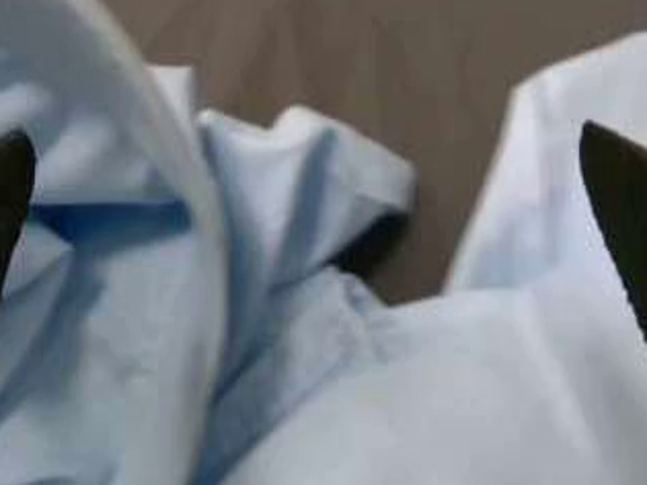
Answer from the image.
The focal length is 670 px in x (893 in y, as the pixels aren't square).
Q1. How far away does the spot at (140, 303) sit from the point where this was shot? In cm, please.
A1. The depth is 22.3 cm.

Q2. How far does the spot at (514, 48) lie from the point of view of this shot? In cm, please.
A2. About 34.4 cm.

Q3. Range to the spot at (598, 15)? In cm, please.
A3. 35.4 cm from the camera.

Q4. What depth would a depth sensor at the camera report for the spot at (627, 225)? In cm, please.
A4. It's roughly 11.4 cm from the lens.

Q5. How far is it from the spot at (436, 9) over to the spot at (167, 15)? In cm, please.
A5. Straight line: 15.2 cm.

